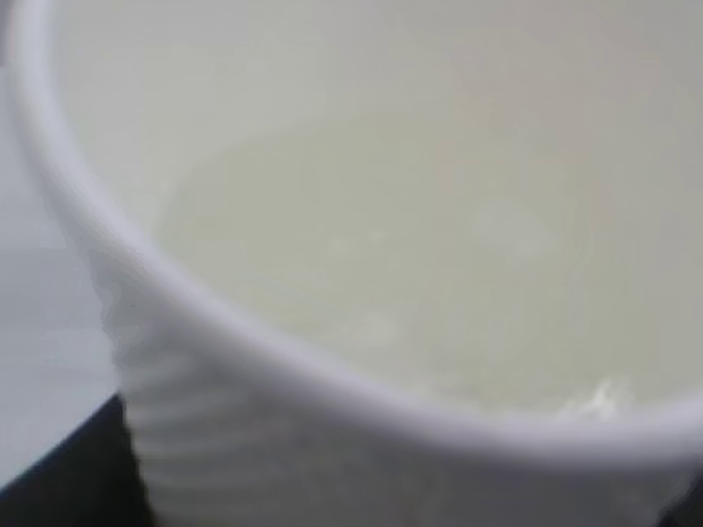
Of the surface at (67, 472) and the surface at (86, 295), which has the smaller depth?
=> surface at (67, 472)
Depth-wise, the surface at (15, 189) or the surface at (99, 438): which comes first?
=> surface at (99, 438)
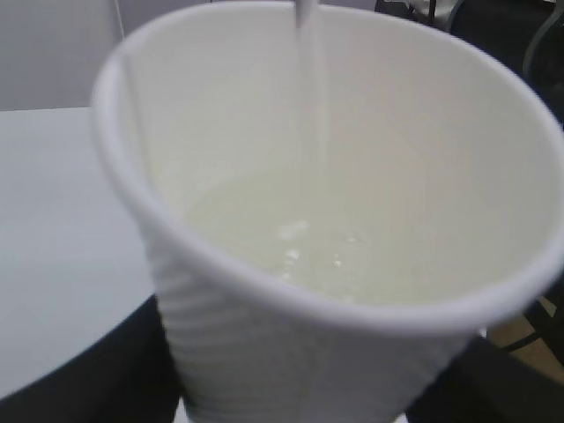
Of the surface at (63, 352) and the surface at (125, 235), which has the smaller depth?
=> surface at (63, 352)
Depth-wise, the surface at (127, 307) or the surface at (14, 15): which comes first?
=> surface at (127, 307)
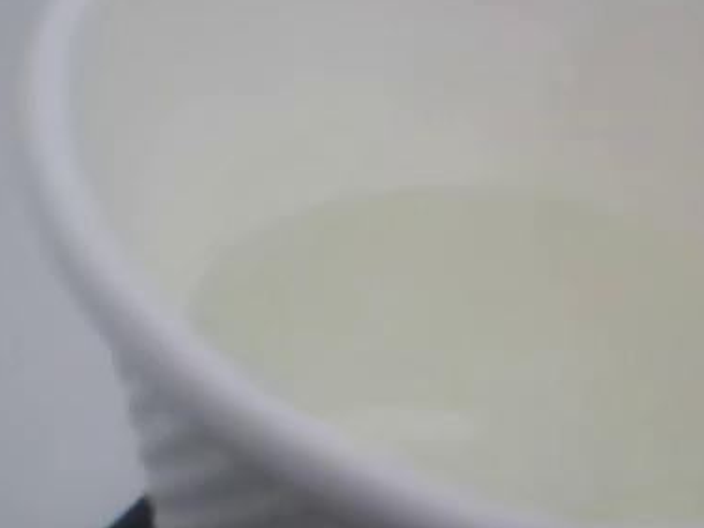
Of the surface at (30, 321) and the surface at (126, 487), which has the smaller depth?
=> surface at (30, 321)
